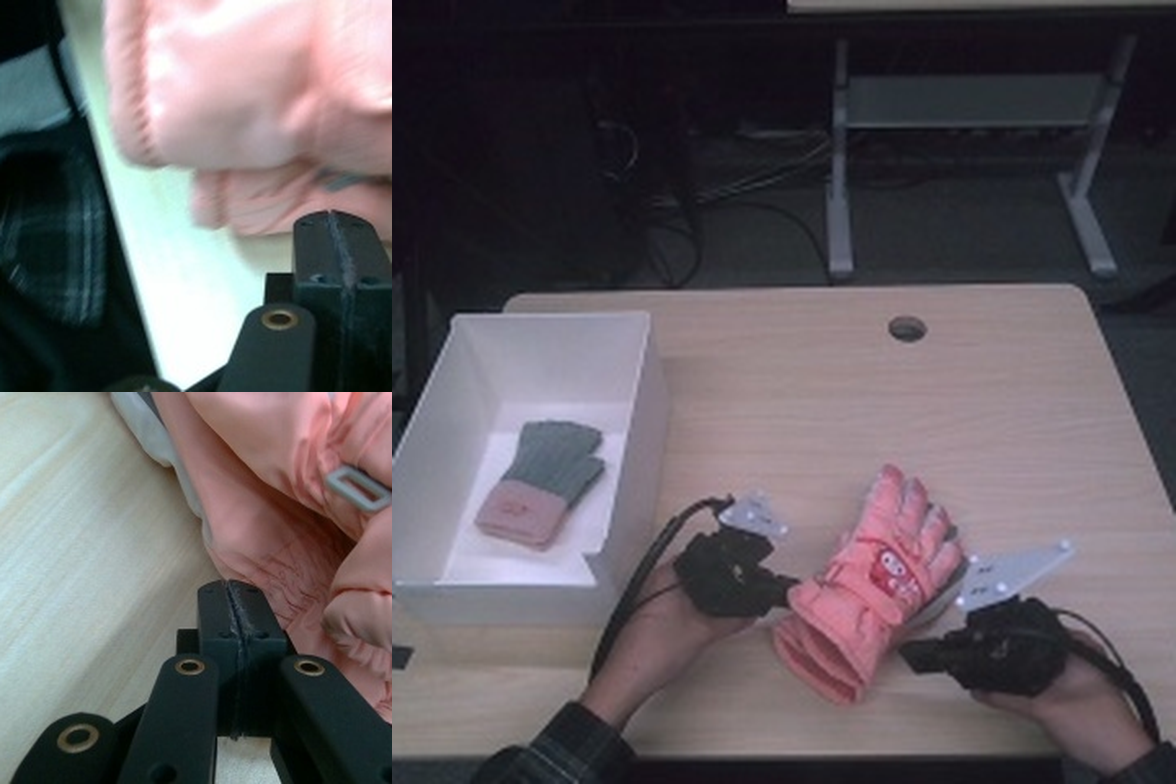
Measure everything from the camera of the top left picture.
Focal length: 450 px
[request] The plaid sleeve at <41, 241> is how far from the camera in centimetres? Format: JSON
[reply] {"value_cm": 30.3}
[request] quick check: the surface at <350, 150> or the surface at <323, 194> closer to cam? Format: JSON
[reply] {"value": "surface at <350, 150>"}
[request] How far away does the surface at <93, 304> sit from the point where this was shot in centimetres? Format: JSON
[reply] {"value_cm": 28.5}
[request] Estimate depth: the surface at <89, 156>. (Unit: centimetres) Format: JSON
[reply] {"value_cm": 32.3}
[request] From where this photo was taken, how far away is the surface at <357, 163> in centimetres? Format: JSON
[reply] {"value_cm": 8.8}
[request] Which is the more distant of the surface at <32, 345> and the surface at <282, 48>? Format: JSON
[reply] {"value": "surface at <32, 345>"}
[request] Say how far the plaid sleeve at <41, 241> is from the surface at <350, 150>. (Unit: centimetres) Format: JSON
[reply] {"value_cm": 25.3}
